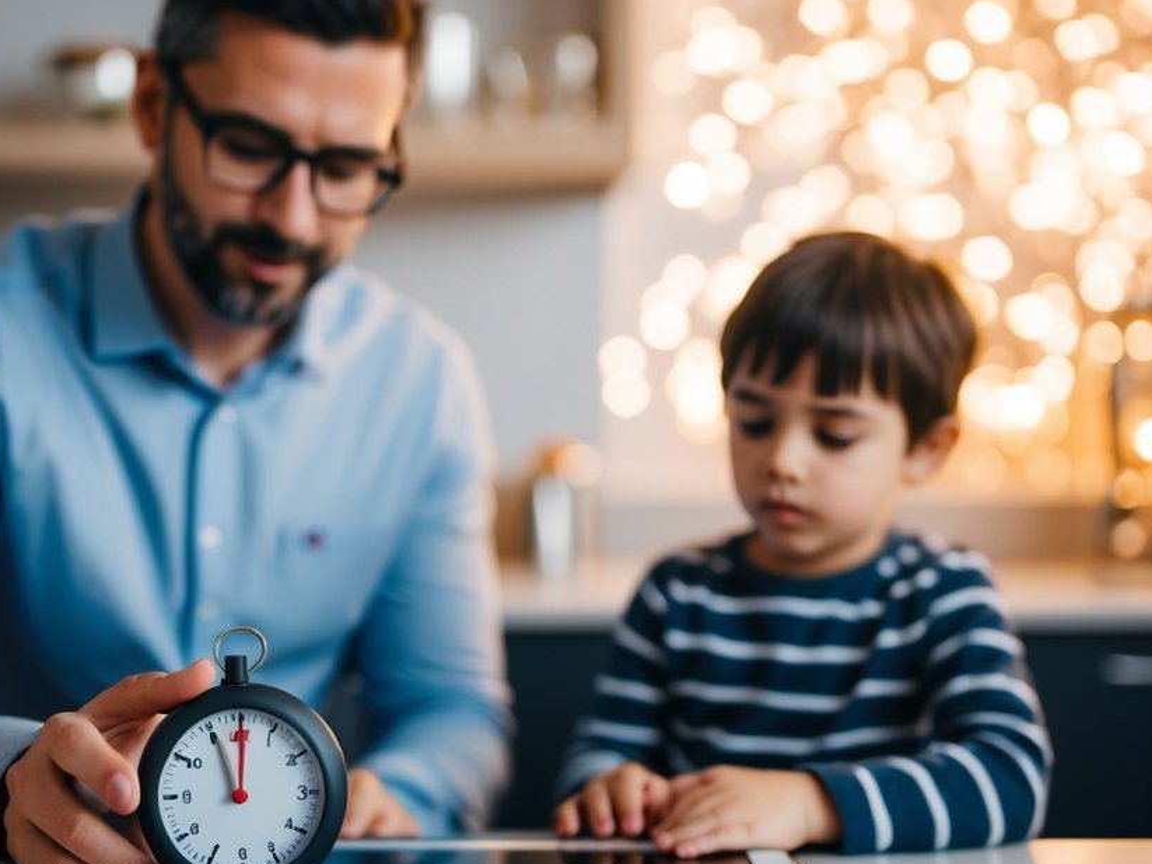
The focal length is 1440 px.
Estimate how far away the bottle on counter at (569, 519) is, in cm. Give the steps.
Endpoints: (566, 441), (557, 580)
Real size ≈ 25.9 cm
Size in the image = √((566 - 557)² + (580 - 441)²) = 139 px
Depth = focal length · real size / size in the image = 1440 · 25.9 / 139 = 268.3 cm
